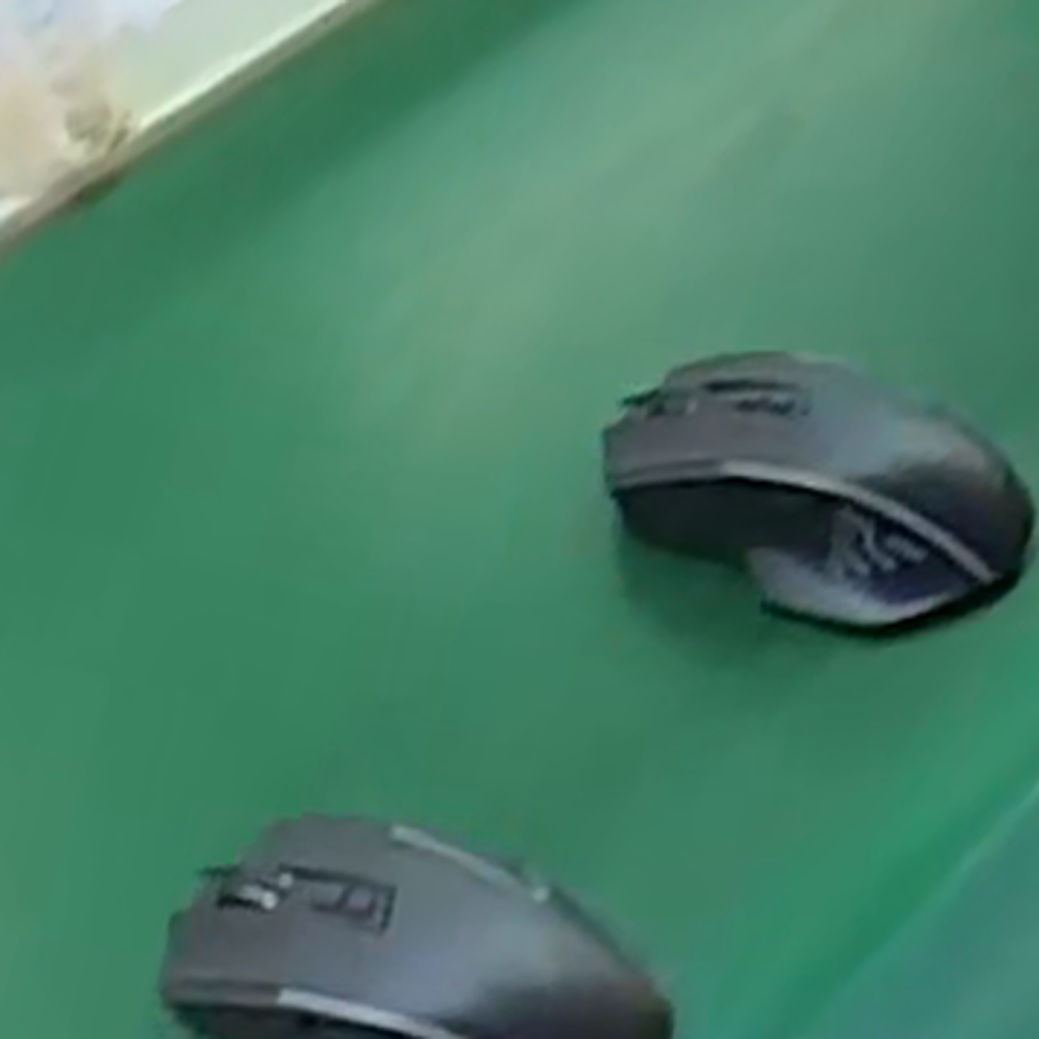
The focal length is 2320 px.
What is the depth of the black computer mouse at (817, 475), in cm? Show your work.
Edges: (622, 402), (1010, 586)
True span: about 11.7 cm
Apparent span = sqrt((1010 - 622)^2 + (586 - 402)^2) = 429 px
Depth = focal length * true span / apparent span = 2320 * 11.7 / 429 = 63.3 cm
